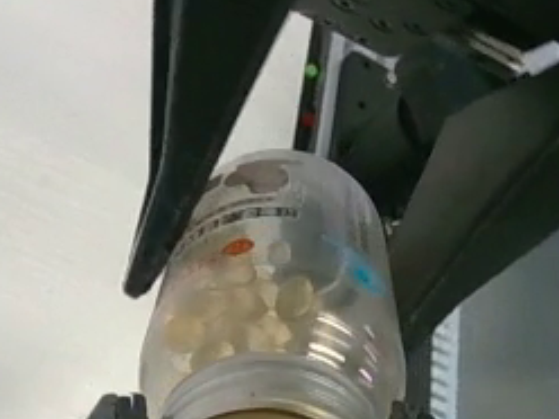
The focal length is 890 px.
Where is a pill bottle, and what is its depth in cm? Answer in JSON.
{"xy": [273, 361], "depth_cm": 13.9}
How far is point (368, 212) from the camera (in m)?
0.202
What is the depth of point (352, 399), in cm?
14.2
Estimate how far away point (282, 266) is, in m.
0.161
